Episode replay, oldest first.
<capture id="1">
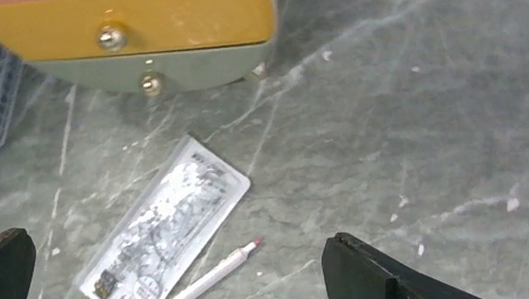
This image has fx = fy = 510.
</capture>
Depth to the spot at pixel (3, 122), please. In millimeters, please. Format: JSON {"result_mm": 513}
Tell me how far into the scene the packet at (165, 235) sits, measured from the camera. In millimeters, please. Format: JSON {"result_mm": 447}
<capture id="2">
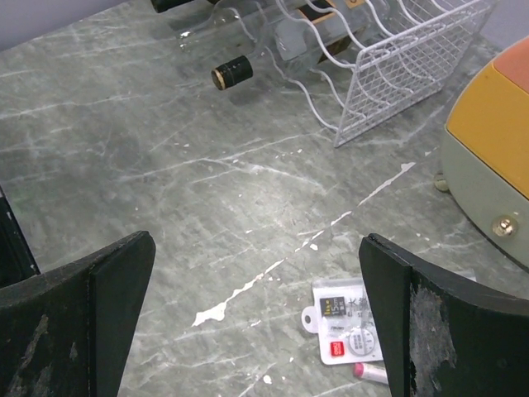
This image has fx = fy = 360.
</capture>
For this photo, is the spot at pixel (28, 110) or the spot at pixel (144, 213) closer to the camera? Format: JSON {"result": "spot at pixel (144, 213)"}
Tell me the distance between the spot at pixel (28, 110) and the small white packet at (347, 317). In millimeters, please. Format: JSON {"result_mm": 485}
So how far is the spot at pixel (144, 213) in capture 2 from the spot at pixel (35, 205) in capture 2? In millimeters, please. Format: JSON {"result_mm": 130}
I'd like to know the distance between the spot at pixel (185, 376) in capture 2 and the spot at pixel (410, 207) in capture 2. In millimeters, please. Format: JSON {"result_mm": 306}
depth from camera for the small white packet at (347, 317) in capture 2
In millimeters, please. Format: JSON {"result_mm": 360}
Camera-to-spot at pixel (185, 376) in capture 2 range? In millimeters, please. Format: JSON {"result_mm": 339}
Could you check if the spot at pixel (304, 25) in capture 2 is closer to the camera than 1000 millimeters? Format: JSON {"result": true}
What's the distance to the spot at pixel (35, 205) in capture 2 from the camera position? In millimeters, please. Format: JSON {"result_mm": 420}
